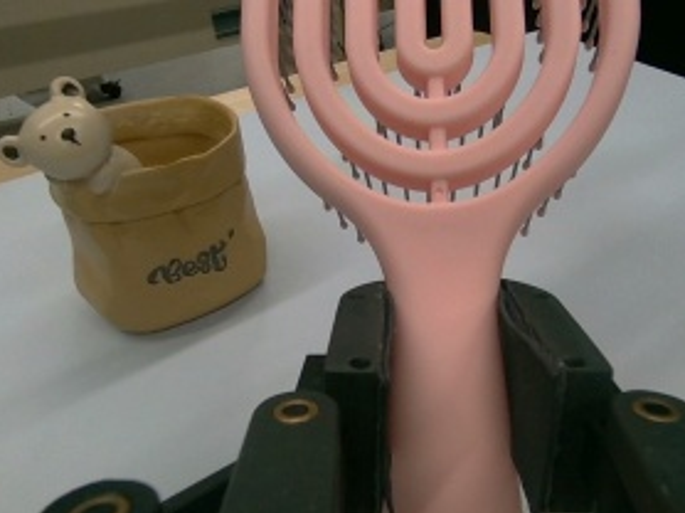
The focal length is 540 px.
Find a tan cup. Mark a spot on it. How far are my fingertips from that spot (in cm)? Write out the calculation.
Where the fingertips would meet: pixel (432, 331), depth ≈ 11.4 cm
Tan cup: pixel (166, 235), depth ≈ 20.9 cm
Forward = object depth - fingertip depth = 20.9 - 11.4 = 9.5 cm
Right of the fingertips ≈ -9.6 cm
Down from the fingertips ≈ -3.1 cm
Total distance = √(forward² + right² + down²) = √(9.5² + (-9.6)² + (-3.1)²) = 13.9 cm
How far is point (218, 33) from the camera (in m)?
1.39
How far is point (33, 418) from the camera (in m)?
0.21
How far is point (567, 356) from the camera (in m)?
0.07
